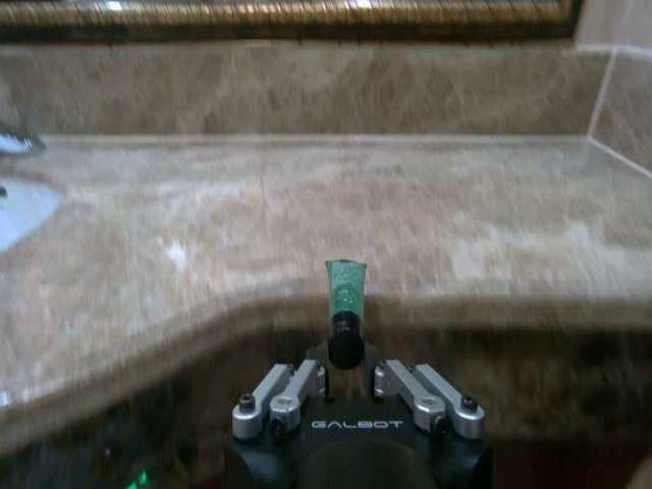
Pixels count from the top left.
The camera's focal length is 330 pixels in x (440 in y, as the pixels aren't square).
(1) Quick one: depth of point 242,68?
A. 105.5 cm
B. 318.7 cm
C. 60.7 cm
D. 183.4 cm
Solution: C
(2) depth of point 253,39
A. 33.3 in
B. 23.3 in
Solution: B
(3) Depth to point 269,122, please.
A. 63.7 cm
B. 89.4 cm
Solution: A
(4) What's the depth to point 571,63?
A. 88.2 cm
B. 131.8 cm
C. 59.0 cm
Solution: C
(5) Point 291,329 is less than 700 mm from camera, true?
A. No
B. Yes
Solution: B
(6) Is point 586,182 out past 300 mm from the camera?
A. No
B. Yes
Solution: B
